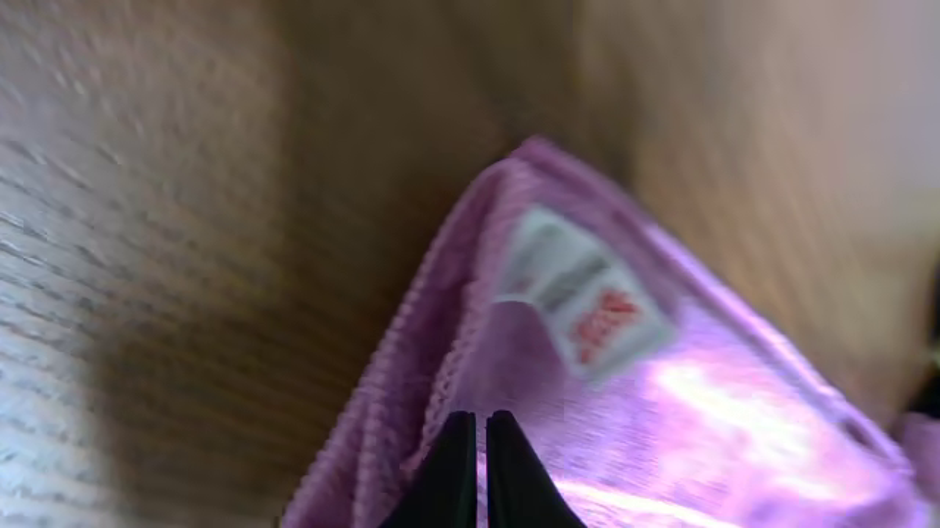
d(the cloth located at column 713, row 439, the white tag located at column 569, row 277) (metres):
0.098
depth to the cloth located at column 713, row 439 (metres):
0.163
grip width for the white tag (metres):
0.024
